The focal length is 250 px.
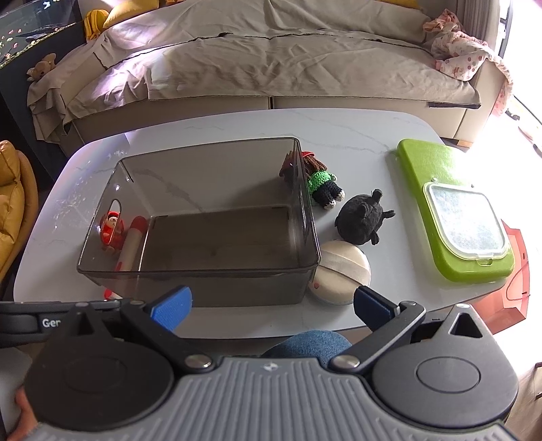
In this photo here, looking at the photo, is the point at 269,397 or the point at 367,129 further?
the point at 367,129

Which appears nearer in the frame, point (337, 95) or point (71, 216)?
point (71, 216)

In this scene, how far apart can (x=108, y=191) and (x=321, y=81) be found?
38.41 inches

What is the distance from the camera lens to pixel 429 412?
0.036 m

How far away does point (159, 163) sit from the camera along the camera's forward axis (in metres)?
0.379

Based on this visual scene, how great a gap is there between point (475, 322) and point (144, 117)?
52.42 inches

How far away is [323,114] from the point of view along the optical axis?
2.176 ft

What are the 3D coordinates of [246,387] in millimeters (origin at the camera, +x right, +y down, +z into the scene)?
(-6, 35, 49)

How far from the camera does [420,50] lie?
3.453ft

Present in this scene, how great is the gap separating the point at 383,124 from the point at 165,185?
604 millimetres

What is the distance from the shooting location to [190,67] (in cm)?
90.6

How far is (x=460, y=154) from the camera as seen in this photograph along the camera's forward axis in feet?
1.749

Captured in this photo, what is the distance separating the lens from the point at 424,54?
3.311 feet

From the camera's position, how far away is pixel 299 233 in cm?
40.2

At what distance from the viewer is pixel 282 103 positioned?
105.7 centimetres

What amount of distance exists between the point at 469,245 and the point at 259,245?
1.325 ft

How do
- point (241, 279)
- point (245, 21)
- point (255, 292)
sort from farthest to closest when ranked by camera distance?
point (245, 21)
point (255, 292)
point (241, 279)

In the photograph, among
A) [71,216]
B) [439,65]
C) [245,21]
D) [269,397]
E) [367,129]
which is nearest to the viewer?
[269,397]

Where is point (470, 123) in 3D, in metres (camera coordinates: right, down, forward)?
(1.182, -0.640, 1.060)

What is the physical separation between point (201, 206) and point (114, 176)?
0.583ft

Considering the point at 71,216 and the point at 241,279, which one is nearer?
the point at 241,279

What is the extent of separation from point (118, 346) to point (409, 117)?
0.878 metres

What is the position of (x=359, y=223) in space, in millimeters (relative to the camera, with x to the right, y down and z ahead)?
(136, -13, 379)
